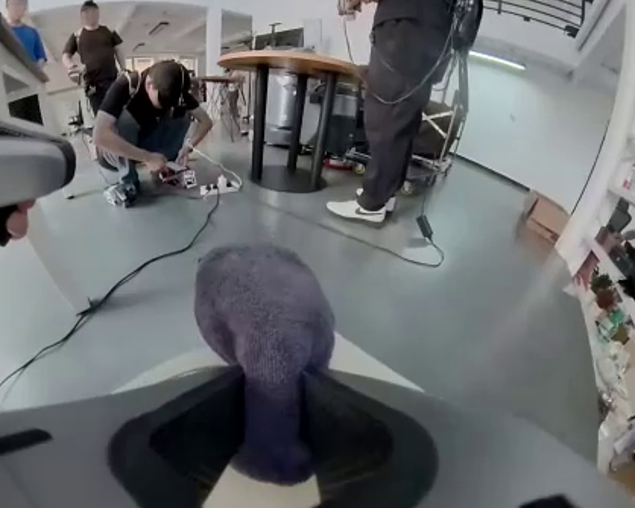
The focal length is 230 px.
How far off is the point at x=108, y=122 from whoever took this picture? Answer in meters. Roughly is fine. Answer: 0.69 m.
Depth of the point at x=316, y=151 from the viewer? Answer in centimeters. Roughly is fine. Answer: 135 cm.
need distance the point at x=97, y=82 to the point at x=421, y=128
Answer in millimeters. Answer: 3170 mm.
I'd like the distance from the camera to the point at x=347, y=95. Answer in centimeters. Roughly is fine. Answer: 161 cm.
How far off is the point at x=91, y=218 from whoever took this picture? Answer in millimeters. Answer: 793 mm.
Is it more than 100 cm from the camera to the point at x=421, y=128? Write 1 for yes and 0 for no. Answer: 1
